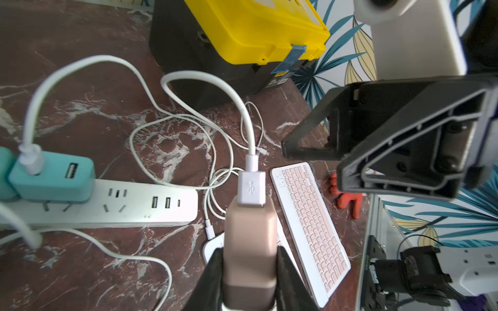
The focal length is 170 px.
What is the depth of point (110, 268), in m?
0.177
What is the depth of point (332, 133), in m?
0.166
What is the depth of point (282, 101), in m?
0.524
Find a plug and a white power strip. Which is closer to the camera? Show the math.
Plug: pixel (64, 180), depth ≈ 13.1 cm
White power strip: pixel (122, 204), depth ≈ 18.2 cm
Depths: 13.1 < 18.2
Closer to the camera: plug
